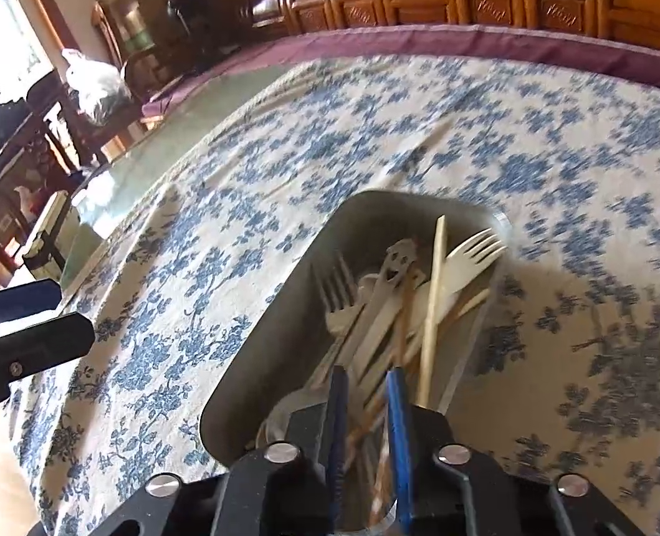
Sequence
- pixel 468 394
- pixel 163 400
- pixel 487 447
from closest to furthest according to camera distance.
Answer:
pixel 487 447 < pixel 468 394 < pixel 163 400

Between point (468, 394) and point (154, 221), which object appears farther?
point (154, 221)

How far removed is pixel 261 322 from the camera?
0.227m

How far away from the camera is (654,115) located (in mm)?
315

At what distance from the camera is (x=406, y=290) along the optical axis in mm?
243

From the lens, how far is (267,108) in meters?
0.580

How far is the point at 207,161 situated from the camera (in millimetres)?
526

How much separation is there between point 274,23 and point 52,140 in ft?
3.420

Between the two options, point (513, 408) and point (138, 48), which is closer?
point (513, 408)

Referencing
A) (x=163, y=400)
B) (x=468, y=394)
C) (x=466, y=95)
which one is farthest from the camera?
(x=466, y=95)

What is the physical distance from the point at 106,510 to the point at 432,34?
3.986ft

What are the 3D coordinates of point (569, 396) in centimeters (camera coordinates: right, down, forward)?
(14.0, 7.5, 18.5)

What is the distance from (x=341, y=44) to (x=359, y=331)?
1133 mm

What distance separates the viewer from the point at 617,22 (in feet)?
2.187

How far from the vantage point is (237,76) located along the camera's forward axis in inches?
31.23

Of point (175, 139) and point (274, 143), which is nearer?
point (274, 143)

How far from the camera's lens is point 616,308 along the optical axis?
20.6 centimetres

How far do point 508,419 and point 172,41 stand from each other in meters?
1.865

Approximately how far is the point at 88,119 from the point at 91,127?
51 mm

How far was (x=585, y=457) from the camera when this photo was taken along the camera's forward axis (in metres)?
0.159

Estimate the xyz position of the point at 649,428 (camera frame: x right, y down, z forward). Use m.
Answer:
(0.184, 0.093, 0.151)

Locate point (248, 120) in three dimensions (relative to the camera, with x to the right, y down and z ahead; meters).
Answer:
(-0.132, -0.234, 0.572)

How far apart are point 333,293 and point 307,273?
0.022 metres
